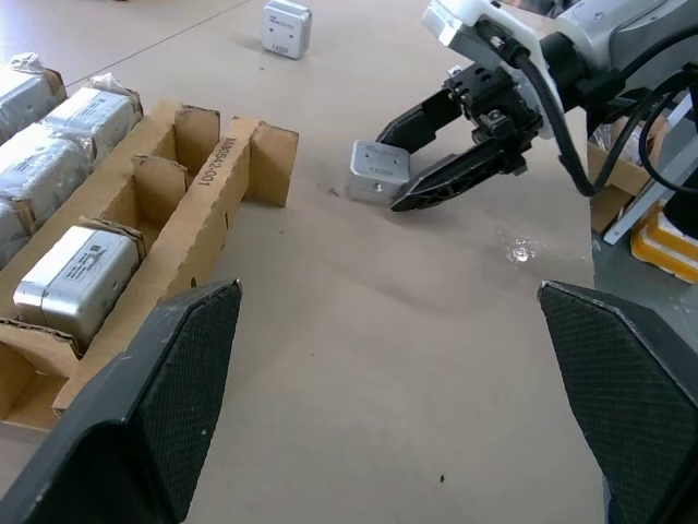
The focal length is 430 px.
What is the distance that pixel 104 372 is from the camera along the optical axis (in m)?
0.064

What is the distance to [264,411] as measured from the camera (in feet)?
0.583

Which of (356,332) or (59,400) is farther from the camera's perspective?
(356,332)

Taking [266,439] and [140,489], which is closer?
[140,489]

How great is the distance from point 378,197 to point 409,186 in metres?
0.021

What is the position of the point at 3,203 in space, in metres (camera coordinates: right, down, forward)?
(-0.132, -0.024, 0.162)

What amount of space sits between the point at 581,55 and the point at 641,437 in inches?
10.25

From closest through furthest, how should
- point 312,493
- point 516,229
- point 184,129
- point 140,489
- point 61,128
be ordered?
point 140,489, point 312,493, point 61,128, point 184,129, point 516,229

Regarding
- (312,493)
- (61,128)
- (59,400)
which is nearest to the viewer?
(59,400)

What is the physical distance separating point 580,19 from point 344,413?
261mm

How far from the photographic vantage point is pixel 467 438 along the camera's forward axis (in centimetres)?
18.8

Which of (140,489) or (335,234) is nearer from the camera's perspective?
(140,489)

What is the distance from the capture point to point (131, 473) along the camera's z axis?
0.059 metres

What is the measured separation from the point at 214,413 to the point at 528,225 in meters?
0.272

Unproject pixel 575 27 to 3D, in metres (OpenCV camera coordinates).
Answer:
(0.134, -0.141, 0.253)

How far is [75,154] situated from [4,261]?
0.192 ft

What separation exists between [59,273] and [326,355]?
4.39 inches

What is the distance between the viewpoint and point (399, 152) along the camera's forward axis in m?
0.293

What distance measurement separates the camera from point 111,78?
22.5 cm

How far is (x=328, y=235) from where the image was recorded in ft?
0.837

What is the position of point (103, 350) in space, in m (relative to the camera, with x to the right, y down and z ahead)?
(-0.080, 0.028, 0.139)

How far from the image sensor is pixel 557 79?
25.9 centimetres

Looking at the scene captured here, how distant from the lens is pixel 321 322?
0.698 feet
